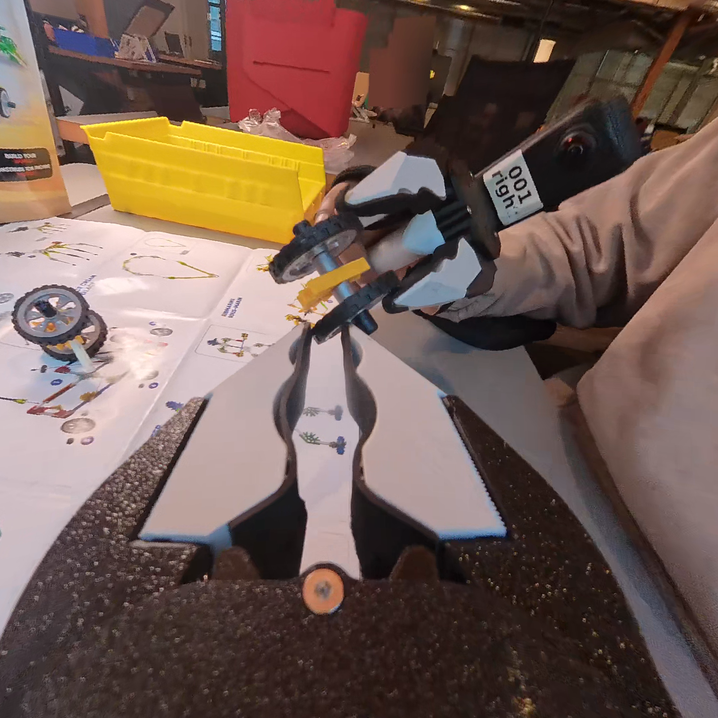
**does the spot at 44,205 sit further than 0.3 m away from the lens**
yep

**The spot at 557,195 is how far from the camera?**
0.238 m

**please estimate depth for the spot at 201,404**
0.090 m

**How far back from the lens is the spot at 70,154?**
0.690 m

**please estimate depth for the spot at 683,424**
0.222 m

